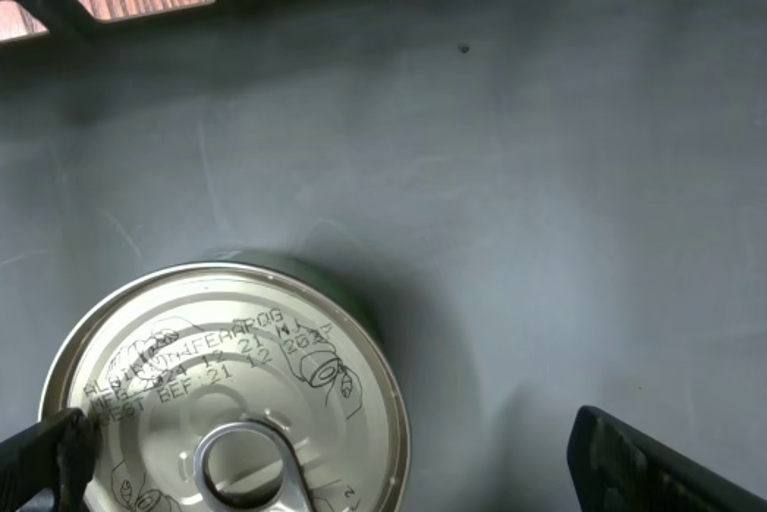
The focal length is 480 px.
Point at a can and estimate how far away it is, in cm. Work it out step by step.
Location: (219, 344)
Opposite edges: (44, 392), (397, 389)
Span in the image = sqrt((397 - 44)^2 + (392 - 389)^2) = 353 px
Actual span ≈ 7.3 cm
Distance from the camera = focal length * actual span / span in the image = 480 * 7.3 / 353 = 9.9 cm
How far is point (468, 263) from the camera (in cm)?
12.4
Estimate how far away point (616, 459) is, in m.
0.08
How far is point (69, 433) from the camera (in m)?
0.09
